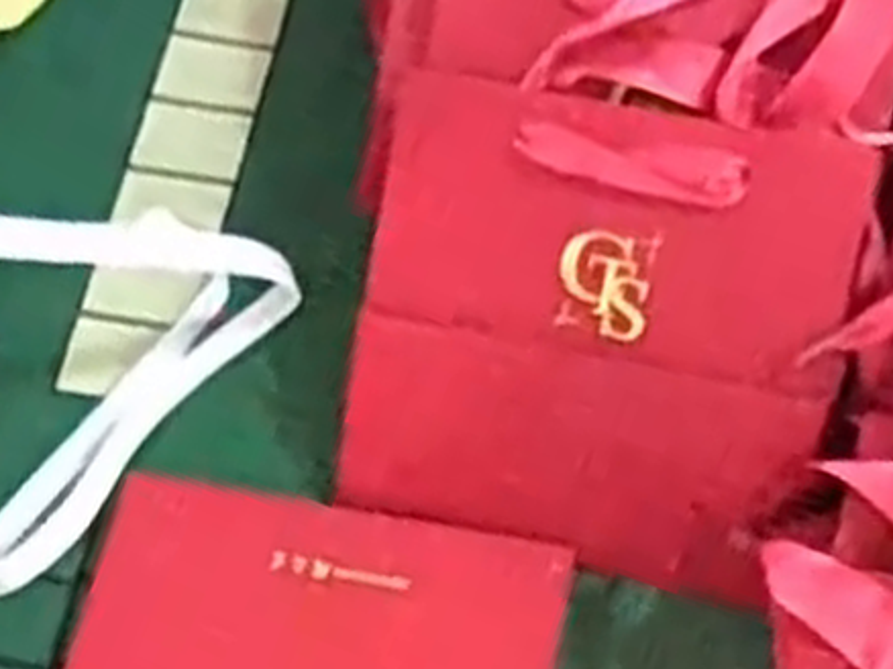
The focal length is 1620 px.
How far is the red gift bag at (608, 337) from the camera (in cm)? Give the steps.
Opposite edges: (364, 290), (842, 377)
Physical size ≈ 14.4 cm
Size in the image = √((842 − 364)² + (377 − 290)²) = 486 px
Depth = focal length × physical size / size in the image = 1620 × 14.4 / 486 = 48.0 cm
